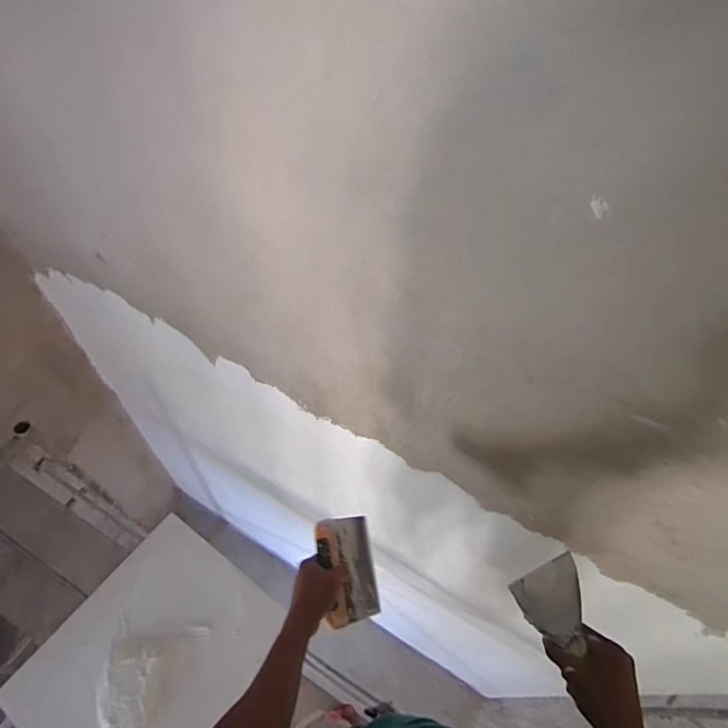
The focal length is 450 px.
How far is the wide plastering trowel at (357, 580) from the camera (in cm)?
71.2
